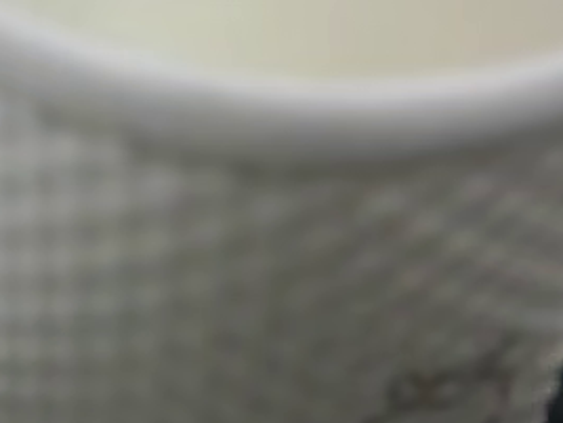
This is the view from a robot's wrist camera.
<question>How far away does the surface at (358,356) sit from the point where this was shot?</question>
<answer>It's 6.9cm away.</answer>
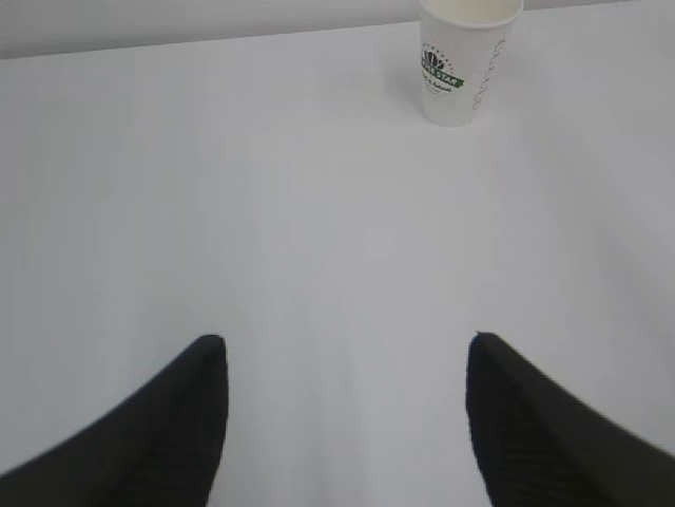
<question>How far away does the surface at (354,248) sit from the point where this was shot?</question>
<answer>It's 43.8cm away.</answer>
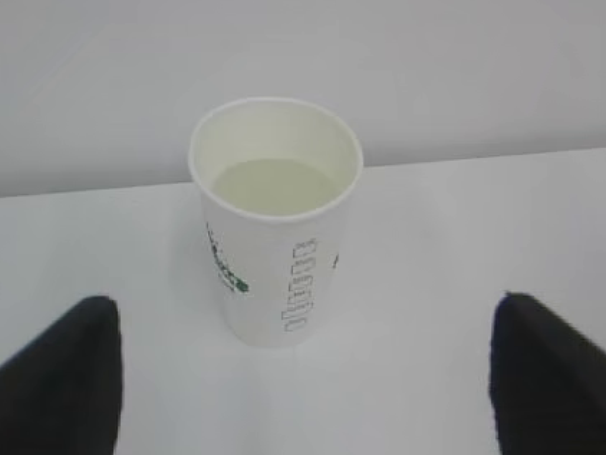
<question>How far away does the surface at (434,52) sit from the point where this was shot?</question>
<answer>It's 46.6cm away.</answer>
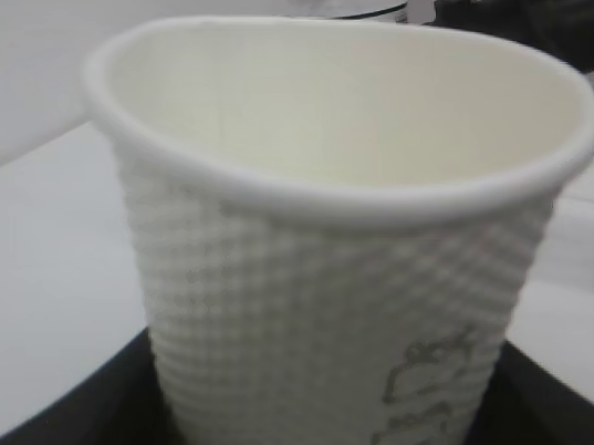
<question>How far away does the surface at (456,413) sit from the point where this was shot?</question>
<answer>It's 8.2cm away.</answer>
